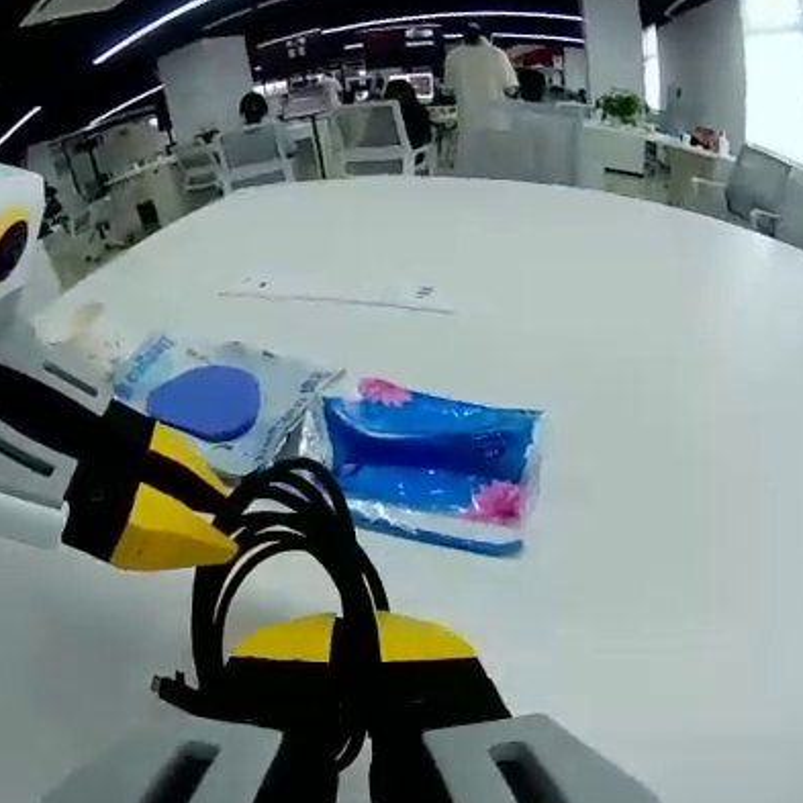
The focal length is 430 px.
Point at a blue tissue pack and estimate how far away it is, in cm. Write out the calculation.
Location: (436, 462)
Edge pixels: (303, 440), (535, 488)
Span in the image = √((535 - 303)² + (488 - 440)²) = 237 px
Actual span ≈ 13.6 cm
Distance from the camera = focal length × actual span / span in the image = 430 × 13.6 / 237 = 24.7 cm
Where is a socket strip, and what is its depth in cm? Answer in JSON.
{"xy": [334, 295], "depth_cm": 44.8}
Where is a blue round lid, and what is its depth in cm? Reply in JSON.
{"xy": [211, 397], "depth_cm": 32.6}
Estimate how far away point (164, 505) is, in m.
0.138
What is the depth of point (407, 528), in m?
0.225
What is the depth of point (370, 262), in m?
0.500
